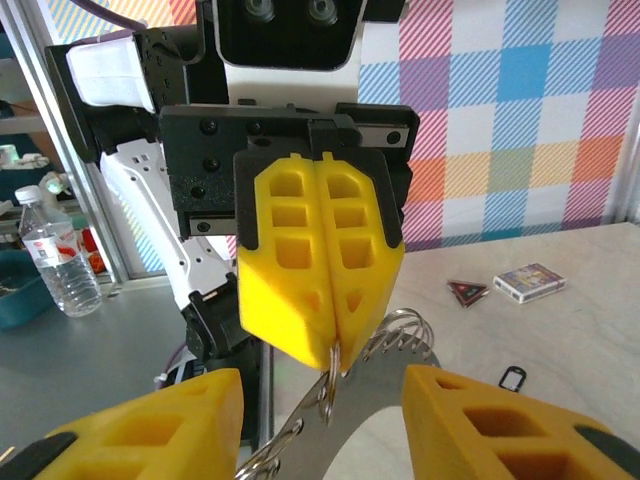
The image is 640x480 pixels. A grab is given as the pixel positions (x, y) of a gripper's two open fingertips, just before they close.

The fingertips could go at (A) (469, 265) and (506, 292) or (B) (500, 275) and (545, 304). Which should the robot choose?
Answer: B

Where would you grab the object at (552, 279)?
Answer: [[488, 278], [529, 309]]

